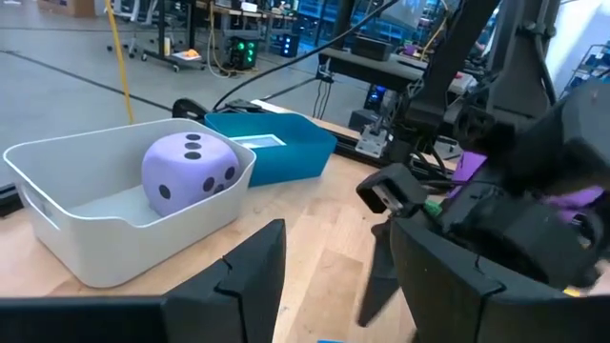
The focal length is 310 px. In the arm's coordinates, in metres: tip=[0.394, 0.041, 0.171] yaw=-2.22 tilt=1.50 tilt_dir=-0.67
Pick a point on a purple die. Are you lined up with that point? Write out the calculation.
Purple die: at (192, 171)
Where the gripper would land, going straight down: below the picture
Offset right in the picture ≈ -0.109 m
Offset up in the picture ≈ 0.191 m
Picture right, in the arm's axes = (cos(yaw), sin(yaw)) = (cos(-2.22), sin(-2.22)) = (-0.605, -0.797)
Picture up, in the arm's axes = (-sin(yaw), cos(yaw)) = (0.797, -0.605)
Move = offset right × picture right + offset up × picture up = -0.109 × (-0.605, -0.797) + 0.191 × (0.797, -0.605) = (0.218, -0.029) m
Target = tip + move = (0.394, 0.041) + (0.218, -0.029) = (0.612, 0.012) m
Distance to move = √(0.218² + (-0.029)²) = 0.220 m
Lined up (within 0.02 m)? 0.220 ≥ 0.02, so no
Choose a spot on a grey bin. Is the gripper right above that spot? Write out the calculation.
Grey bin: at (77, 239)
Where the gripper would land, going straight down: below the picture
Offset right in the picture ≈ -0.157 m
Offset up in the picture ≈ 0.092 m
Picture right, in the arm's axes = (cos(yaw), sin(yaw)) = (cos(-2.22), sin(-2.22)) = (-0.605, -0.797)
Picture up, in the arm's axes = (-sin(yaw), cos(yaw)) = (0.797, -0.605)
Move = offset right × picture right + offset up × picture up = -0.157 × (-0.605, -0.797) + 0.092 × (0.797, -0.605) = (0.168, 0.069) m
Target = tip + move = (0.394, 0.041) + (0.168, 0.069) = (0.562, 0.110) m
Distance to move = √(0.168² + 0.069²) = 0.182 m
Lined up (within 0.02 m)? 0.182 ≥ 0.02, so no
